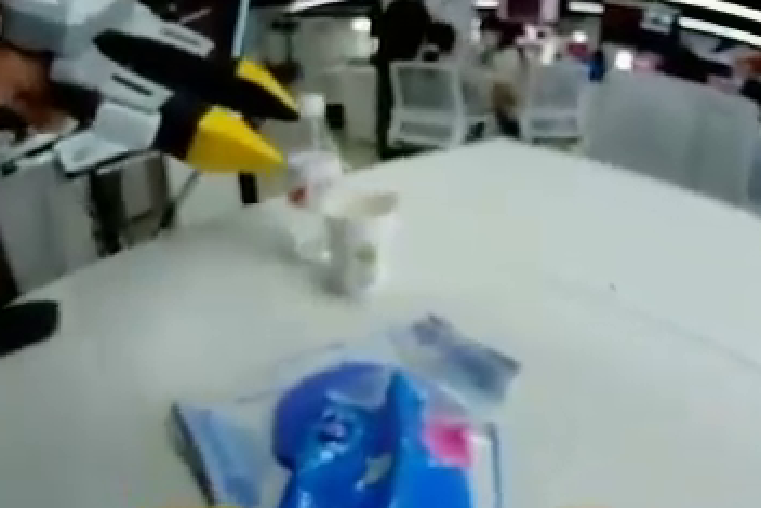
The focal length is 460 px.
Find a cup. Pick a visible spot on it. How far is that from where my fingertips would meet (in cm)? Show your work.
Where the fingertips would meet: at (428, 501), depth ≈ 12.8 cm
Cup: at (353, 269), depth ≈ 41.9 cm
Ahead = object depth - fingertip depth = 41.9 - 12.8 = 29.1 cm
Right of the fingertips ≈ -4.5 cm
Down from the fingertips ≈ -9.7 cm
Total distance = sqrt(ahead^2 + right^2 + down^2) = sqrt(29.1^2 + (-4.5)^2 + (-9.7)^2) = 31.0 cm
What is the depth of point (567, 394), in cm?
31.6
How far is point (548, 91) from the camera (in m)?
2.558
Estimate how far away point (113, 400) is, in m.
0.308
